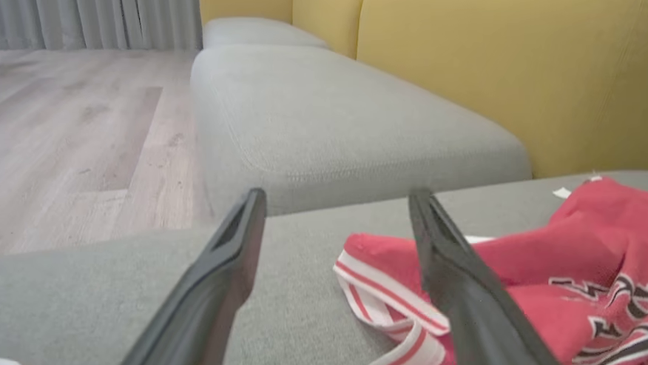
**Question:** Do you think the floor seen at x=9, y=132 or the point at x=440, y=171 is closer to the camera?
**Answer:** the point at x=440, y=171

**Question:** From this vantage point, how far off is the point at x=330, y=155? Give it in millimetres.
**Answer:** 539 millimetres

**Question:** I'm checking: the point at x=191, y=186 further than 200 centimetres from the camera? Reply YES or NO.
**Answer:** NO

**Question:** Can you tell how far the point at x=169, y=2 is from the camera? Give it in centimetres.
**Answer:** 302.6 centimetres

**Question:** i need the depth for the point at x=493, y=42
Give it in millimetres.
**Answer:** 791 millimetres

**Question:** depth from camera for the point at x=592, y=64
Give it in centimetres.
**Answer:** 58.9 centimetres

